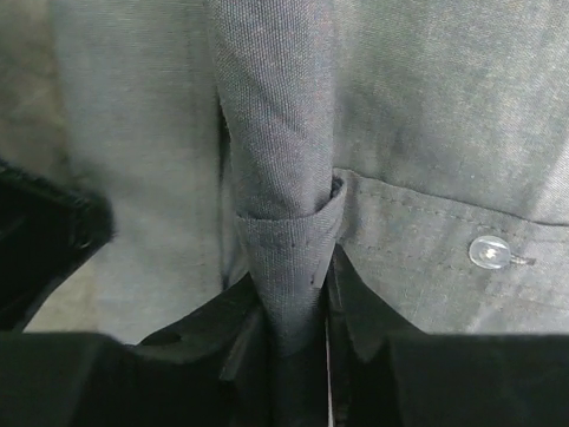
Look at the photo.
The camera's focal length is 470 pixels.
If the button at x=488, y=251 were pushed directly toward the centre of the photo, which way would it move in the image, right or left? left
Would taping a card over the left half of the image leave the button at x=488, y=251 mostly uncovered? yes
